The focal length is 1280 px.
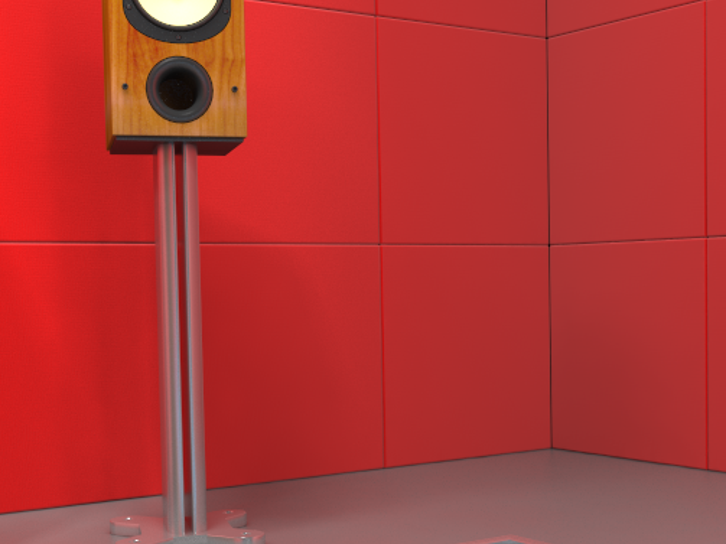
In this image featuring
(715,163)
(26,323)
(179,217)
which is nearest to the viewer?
(179,217)

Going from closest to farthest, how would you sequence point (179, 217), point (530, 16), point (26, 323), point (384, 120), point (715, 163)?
point (179, 217) → point (26, 323) → point (715, 163) → point (384, 120) → point (530, 16)

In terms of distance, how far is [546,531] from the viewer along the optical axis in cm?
208

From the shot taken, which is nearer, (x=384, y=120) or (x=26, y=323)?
(x=26, y=323)

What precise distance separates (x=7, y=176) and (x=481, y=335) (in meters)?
1.15

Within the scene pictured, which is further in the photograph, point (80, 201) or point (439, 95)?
point (439, 95)

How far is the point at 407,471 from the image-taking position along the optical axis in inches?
110

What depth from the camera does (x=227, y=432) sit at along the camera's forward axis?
2627mm

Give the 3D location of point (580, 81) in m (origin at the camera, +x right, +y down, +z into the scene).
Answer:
(0.51, -0.45, 3.03)

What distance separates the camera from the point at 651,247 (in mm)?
2835

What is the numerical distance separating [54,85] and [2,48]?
0.11m

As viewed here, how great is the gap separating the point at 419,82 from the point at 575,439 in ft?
3.02

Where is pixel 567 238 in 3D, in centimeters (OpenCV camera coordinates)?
(49, -8, 306)

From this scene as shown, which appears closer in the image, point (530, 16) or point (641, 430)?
point (641, 430)

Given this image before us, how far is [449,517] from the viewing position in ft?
7.31

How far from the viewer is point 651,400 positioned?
284 cm

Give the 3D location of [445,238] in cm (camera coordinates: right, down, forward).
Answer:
(19, -8, 294)

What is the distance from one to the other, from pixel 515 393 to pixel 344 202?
25.7 inches

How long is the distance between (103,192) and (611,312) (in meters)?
1.19

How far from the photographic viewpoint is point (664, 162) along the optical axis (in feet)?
9.21

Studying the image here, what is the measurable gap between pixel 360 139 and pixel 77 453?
2.99 feet

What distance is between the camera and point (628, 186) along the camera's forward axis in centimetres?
290

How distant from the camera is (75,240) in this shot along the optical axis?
2.46 metres
